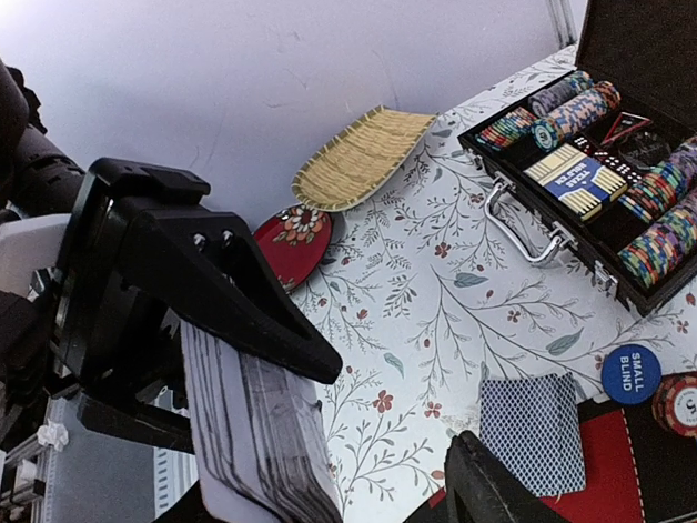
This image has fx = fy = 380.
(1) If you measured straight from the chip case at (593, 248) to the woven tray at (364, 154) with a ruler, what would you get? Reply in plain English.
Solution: The vector from the chip case at (593, 248) to the woven tray at (364, 154) has a length of 0.356 meters.
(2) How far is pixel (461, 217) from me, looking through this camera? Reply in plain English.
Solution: Pixel (461, 217) has a depth from the camera of 0.395 meters.
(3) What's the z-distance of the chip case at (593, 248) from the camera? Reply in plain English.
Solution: Along the camera's viewing axis, the chip case at (593, 248) is 0.261 meters out.
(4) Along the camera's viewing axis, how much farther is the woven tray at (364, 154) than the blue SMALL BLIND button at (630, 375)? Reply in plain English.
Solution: Along the viewing axis, the woven tray at (364, 154) lies beyond the blue SMALL BLIND button at (630, 375) by 0.323 meters.
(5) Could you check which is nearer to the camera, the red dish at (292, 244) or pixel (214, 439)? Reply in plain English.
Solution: Measured from the camera, the closer of the red dish at (292, 244) and pixel (214, 439) is pixel (214, 439).
